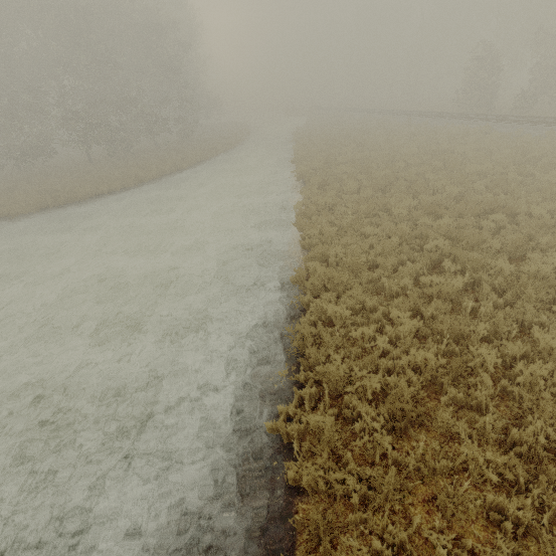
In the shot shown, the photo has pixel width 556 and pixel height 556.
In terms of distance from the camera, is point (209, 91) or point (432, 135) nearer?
point (432, 135)

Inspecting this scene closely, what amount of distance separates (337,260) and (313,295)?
5.43ft

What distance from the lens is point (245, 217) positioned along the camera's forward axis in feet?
49.7

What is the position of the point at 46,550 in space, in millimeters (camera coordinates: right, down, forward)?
(-3174, 3750, 4599)

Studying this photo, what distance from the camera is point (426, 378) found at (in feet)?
17.6

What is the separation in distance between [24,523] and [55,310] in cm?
682

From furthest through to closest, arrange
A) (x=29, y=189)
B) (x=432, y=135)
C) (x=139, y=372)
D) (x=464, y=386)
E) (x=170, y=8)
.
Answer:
(x=170, y=8)
(x=29, y=189)
(x=432, y=135)
(x=139, y=372)
(x=464, y=386)

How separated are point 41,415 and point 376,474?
260 inches

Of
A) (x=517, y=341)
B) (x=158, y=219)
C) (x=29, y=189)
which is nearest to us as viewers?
(x=517, y=341)

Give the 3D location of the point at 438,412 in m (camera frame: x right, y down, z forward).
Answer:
(2.37, 1.97, 4.63)

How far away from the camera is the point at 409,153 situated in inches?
732

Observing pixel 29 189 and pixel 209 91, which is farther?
pixel 209 91

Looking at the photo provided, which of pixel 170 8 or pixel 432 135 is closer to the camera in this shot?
pixel 432 135

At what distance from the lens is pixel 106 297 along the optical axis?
10.7m

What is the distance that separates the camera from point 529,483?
13.1ft

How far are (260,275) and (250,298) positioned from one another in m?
1.17

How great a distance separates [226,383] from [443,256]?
6.41 m

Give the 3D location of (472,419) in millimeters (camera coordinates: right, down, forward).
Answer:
(2865, 2084, 4628)

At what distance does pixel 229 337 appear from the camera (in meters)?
7.79

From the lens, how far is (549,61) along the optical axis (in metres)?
26.8

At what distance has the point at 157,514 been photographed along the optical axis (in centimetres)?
467

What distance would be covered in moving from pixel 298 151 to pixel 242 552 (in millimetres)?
24974
